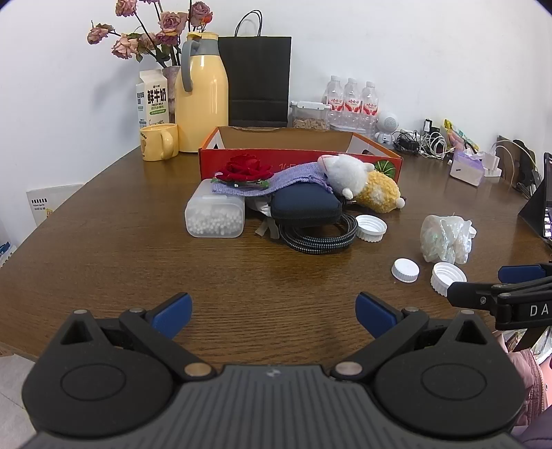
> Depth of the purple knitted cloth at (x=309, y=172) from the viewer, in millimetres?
The purple knitted cloth at (x=309, y=172) sits about 304 millimetres away.
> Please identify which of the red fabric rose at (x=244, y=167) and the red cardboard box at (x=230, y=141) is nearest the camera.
The red fabric rose, I think.
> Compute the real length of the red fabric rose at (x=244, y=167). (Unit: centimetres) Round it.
5 centimetres.
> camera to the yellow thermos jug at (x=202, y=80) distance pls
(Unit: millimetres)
Around 511 millimetres.
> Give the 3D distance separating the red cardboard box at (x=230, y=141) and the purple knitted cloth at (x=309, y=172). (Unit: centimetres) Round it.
Estimated: 32 centimetres.
